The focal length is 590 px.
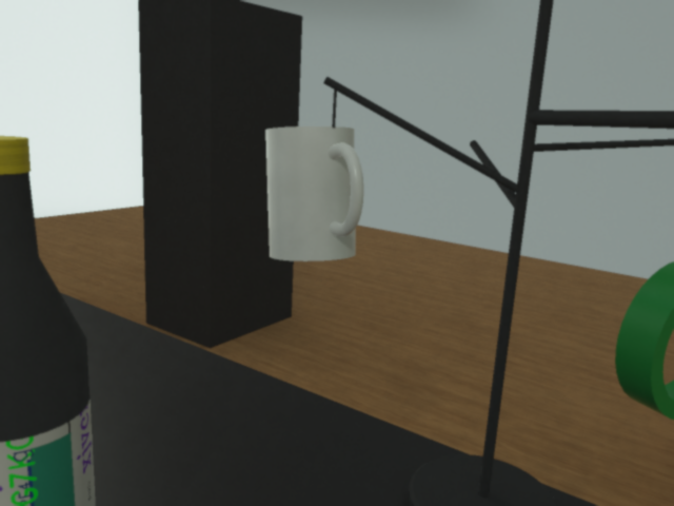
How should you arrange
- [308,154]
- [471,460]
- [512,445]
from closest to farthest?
[308,154] → [471,460] → [512,445]

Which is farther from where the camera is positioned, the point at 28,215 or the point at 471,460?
the point at 471,460

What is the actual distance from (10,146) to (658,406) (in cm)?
38.3

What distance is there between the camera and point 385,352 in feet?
8.463

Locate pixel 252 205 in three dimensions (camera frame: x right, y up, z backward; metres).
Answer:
(-0.369, 0.209, -2.568)

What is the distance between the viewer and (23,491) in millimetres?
312

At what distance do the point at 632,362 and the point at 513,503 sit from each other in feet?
0.680

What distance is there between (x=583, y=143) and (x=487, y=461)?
26.6 centimetres

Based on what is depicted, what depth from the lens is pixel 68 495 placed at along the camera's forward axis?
1.088 ft

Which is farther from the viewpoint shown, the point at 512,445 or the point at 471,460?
the point at 512,445

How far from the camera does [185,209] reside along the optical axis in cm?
246.1

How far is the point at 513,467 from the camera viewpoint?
1.775 ft

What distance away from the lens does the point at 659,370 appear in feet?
1.106

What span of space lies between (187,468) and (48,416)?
0.820 ft

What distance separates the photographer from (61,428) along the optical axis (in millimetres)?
320

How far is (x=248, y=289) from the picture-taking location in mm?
2645

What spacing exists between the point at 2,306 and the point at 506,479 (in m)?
0.427

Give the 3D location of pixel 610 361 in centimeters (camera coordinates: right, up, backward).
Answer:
(121.5, -48.0, -262.1)

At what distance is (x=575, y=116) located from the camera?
39.8 centimetres

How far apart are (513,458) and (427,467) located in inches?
57.05

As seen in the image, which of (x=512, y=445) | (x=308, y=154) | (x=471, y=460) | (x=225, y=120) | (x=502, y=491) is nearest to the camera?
(x=308, y=154)

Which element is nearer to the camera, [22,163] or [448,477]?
[22,163]

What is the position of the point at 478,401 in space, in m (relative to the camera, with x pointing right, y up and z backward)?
(0.525, -0.549, -2.186)
